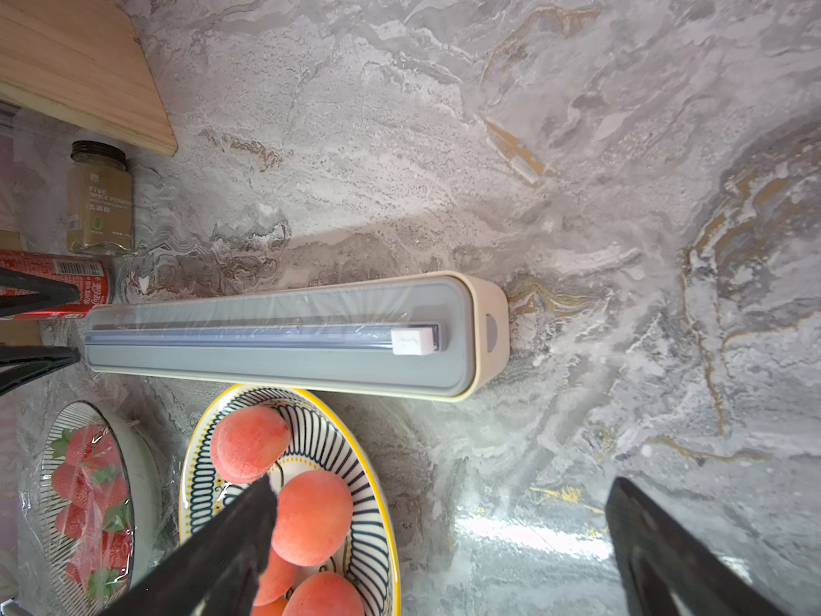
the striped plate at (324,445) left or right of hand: left
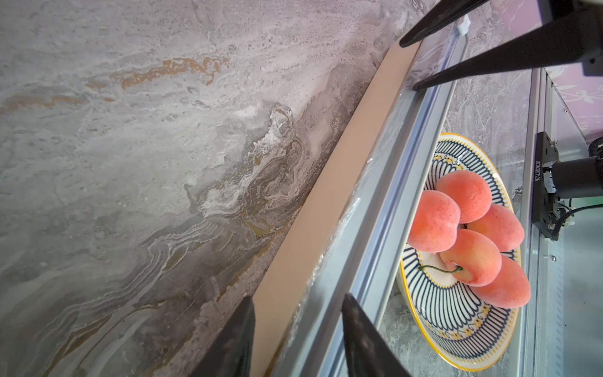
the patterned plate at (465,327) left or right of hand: right
